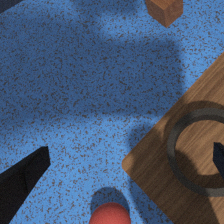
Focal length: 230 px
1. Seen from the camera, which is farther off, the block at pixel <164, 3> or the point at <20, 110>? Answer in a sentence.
The point at <20, 110>, it's more distant.
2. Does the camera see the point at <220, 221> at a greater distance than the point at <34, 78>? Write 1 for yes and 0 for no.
0
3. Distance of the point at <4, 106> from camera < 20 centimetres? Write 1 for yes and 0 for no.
0
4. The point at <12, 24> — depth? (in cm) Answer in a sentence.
I'd estimate 40.0 centimetres.
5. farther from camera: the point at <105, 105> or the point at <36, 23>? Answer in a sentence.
The point at <36, 23> is further away.
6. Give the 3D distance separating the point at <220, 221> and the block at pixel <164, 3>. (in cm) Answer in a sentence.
That's roughly 26.1 centimetres.
